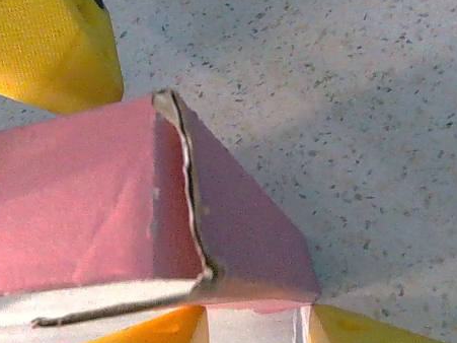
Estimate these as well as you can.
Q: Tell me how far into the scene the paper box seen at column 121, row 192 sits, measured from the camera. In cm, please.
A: I'd say 5.5 cm.
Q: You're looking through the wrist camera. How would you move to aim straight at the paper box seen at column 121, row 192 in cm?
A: About 2.0 cm left and 4.6 cm up.
